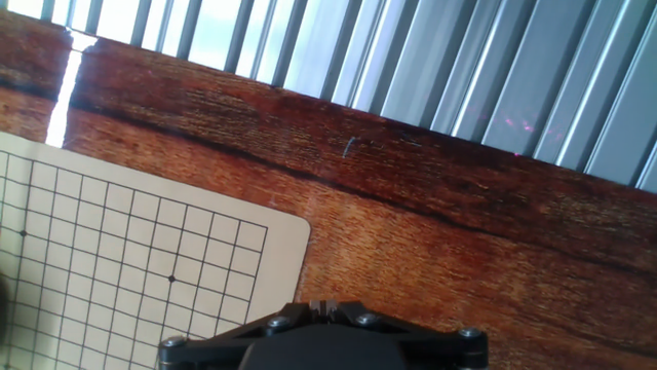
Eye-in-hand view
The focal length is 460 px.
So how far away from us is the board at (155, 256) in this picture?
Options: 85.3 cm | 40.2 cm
40.2 cm
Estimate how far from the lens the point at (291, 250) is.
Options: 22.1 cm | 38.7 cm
38.7 cm
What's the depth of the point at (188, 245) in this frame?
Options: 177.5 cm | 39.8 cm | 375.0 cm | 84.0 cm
39.8 cm
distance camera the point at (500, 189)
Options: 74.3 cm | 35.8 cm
35.8 cm
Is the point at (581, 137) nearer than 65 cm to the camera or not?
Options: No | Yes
Yes
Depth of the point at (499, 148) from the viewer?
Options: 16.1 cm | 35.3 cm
35.3 cm
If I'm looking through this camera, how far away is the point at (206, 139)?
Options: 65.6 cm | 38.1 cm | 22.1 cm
38.1 cm
